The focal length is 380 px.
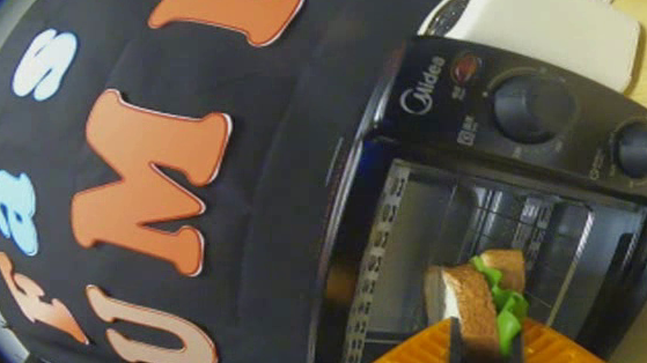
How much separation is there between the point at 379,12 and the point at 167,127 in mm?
417

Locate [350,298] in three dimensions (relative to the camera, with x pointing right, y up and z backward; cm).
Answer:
(0.9, -6.2, -17.0)

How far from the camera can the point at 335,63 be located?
599mm

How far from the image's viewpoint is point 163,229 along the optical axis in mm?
637

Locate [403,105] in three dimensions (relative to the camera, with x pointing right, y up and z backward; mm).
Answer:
(32, 37, -155)

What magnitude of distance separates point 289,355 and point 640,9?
0.815m

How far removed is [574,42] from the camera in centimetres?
22.3

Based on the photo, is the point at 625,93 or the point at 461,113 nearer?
the point at 461,113

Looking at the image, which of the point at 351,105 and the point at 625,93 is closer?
the point at 625,93

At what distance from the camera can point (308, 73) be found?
1.979 feet

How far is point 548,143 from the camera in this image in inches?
5.92

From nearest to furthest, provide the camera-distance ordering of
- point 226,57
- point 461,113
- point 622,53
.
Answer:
1. point 461,113
2. point 622,53
3. point 226,57

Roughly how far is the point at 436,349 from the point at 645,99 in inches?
10.37

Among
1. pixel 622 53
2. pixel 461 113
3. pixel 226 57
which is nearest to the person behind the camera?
pixel 461 113

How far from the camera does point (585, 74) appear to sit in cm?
22.4

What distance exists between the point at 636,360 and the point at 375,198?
8.03 inches

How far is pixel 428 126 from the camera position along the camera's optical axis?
0.154m

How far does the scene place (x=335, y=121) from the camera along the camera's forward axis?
2.013 feet

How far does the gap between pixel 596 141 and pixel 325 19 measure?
0.542 meters

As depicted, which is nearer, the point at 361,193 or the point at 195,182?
the point at 361,193

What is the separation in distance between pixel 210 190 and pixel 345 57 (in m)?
0.330

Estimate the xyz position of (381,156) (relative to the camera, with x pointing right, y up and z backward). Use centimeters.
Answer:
(2.5, 1.2, -16.1)

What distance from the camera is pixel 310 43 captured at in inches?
23.38
